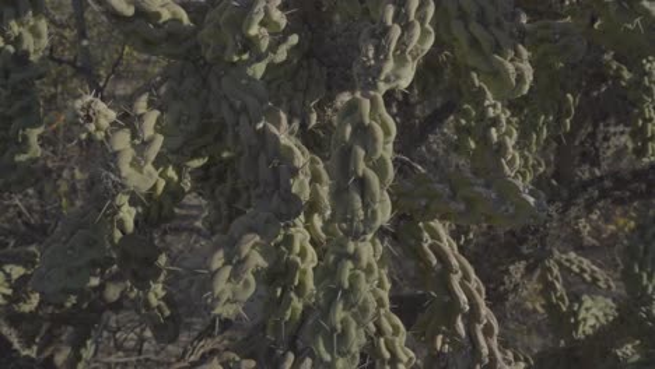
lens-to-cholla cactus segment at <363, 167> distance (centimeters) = 117.6
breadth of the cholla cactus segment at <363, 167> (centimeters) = 5.8
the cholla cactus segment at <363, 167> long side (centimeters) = 13.5
